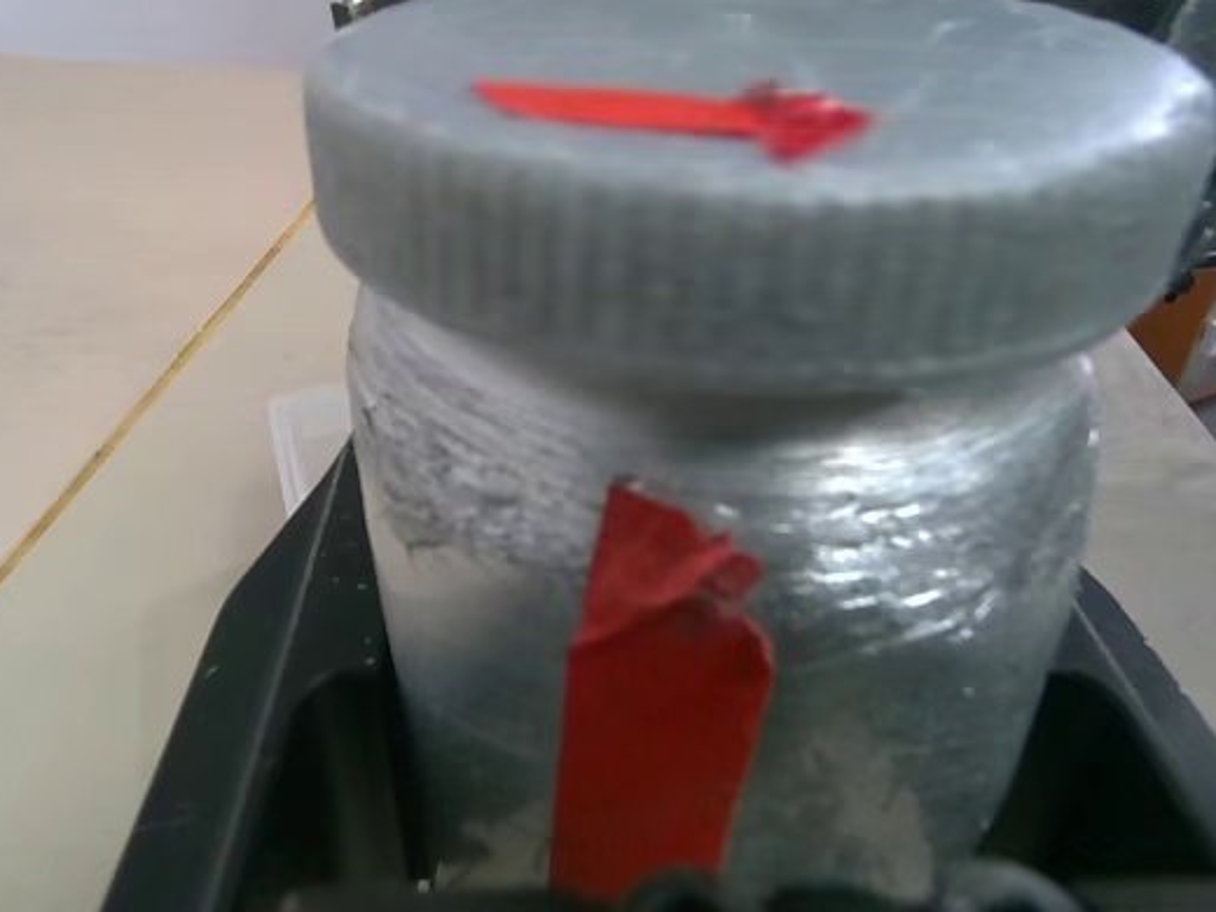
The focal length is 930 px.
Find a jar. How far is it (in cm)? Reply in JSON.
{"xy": [875, 485], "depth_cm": 5.6}
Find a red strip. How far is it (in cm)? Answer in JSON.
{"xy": [667, 620], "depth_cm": 5.5}
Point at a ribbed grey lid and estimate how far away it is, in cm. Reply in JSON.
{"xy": [1004, 220], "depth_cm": 5.0}
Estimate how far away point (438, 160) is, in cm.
5.4
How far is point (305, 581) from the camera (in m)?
0.07
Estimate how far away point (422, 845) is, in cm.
6.5
